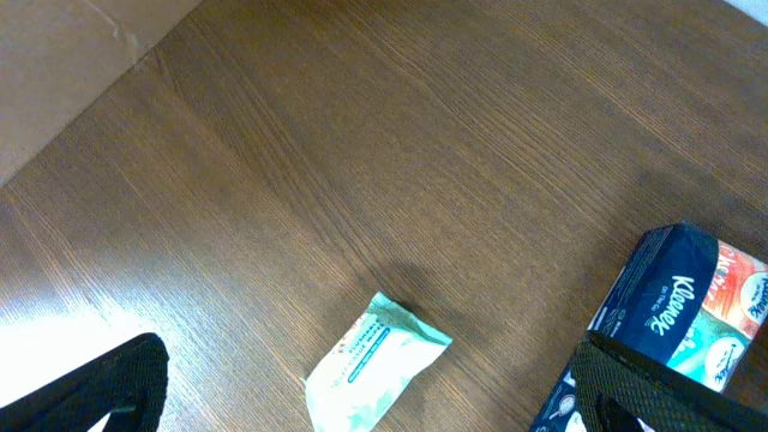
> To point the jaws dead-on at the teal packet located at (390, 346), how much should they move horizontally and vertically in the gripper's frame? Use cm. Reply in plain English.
To center the teal packet located at (390, 346) on the tool axis, the gripper moves 0.5 centimeters to the right and 14.0 centimeters down.
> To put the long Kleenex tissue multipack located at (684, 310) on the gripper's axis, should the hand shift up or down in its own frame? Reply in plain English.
In the gripper's frame, the vertical direction toward the long Kleenex tissue multipack located at (684, 310) is down.
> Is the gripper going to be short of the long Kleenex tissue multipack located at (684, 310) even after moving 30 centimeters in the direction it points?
no
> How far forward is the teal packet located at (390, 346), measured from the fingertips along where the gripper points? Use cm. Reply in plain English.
Along where the gripper points, the separation between its tips and the teal packet located at (390, 346) is 14.5 centimeters.
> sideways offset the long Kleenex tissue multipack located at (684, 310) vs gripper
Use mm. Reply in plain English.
With respect to the gripper tips, the lateral displacement of the long Kleenex tissue multipack located at (684, 310) is 201 millimeters to the right.
